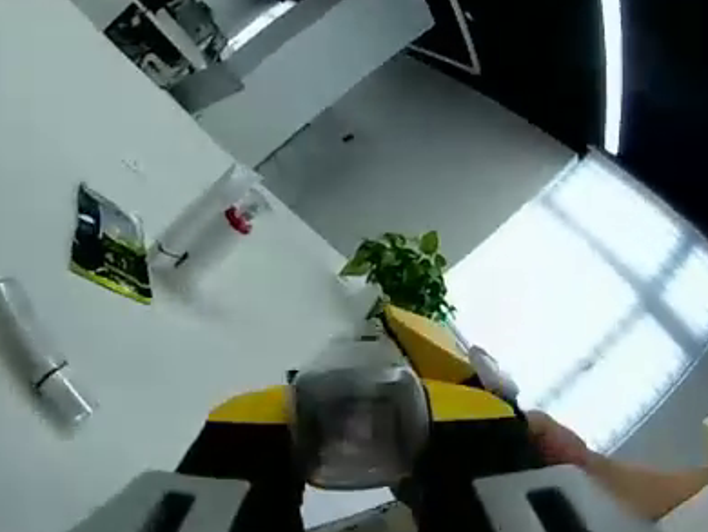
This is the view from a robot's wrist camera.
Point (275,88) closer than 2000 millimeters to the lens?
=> no
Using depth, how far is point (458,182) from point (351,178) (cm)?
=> 98.9
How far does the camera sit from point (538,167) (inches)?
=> 107.4
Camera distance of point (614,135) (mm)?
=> 1996
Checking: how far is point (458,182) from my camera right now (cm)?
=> 297.1
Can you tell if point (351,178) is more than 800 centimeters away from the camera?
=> no
